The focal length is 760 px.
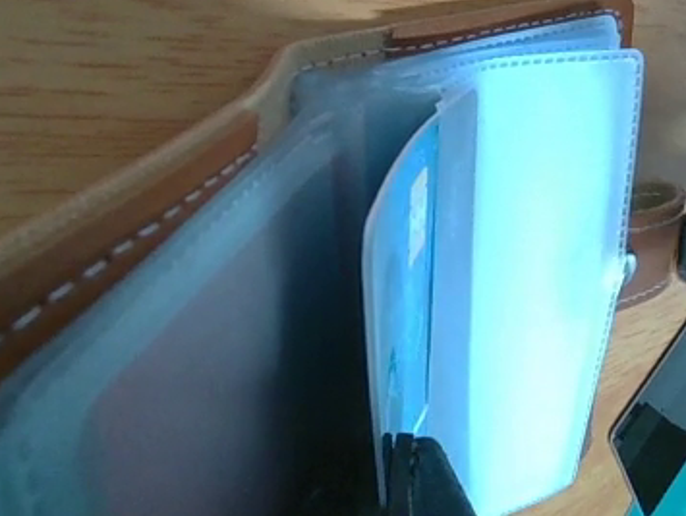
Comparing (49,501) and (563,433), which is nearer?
(49,501)

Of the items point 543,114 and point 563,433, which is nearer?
point 543,114

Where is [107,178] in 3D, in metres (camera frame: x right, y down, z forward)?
(-0.026, -0.009, 0.084)

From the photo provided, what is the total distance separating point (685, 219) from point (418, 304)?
0.243 feet

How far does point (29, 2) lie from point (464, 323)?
8.0 centimetres

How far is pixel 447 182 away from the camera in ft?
0.36

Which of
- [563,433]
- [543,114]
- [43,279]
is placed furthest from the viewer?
[563,433]

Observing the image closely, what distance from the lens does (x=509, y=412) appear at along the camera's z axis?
0.14m

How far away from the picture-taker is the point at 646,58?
14.6 cm

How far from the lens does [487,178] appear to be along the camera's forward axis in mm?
116

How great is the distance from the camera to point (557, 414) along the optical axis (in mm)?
146

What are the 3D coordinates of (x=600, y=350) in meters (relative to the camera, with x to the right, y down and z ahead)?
(0.049, 0.018, 0.143)

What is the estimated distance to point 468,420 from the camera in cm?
13.4

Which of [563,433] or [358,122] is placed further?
[563,433]

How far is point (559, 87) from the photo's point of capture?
116 millimetres

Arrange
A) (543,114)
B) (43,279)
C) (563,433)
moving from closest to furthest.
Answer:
(43,279) → (543,114) → (563,433)

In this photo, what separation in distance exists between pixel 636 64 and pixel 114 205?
0.289ft

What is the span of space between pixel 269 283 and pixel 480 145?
0.04m

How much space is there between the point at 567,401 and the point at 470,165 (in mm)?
58

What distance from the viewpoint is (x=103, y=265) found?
8.5cm

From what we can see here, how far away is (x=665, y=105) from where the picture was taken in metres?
0.16

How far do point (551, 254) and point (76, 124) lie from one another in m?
0.08

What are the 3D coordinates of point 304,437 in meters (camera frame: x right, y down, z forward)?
(-0.005, 0.025, 0.106)
